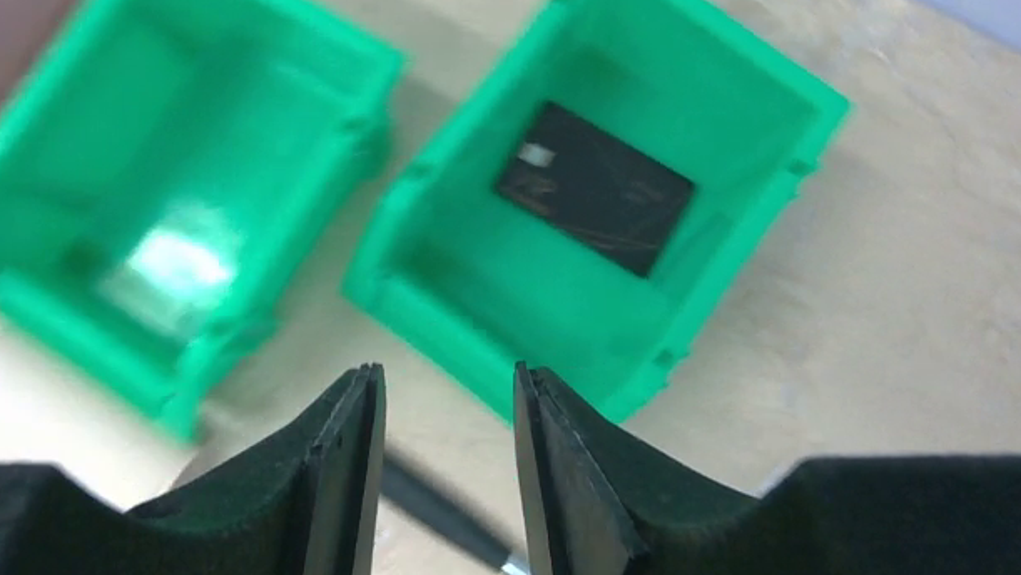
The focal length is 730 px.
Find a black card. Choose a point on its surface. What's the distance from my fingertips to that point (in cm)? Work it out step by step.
Where the fingertips would meet: at (447, 396), depth ~ 14.6 cm
Black card: at (580, 179), depth ~ 35.2 cm
Forward = object depth - fingertip depth = 35.2 - 14.6 = 20.6 cm
Right of the fingertips ~ 6.1 cm
Down from the fingertips ~ -5.4 cm
Distance = sqrt(forward**2 + right**2 + down**2) = sqrt(20.6**2 + 6.1**2 + (-5.4)**2) = 22.2 cm
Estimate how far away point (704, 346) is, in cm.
34.5
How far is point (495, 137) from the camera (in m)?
0.326
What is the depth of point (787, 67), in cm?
28.2
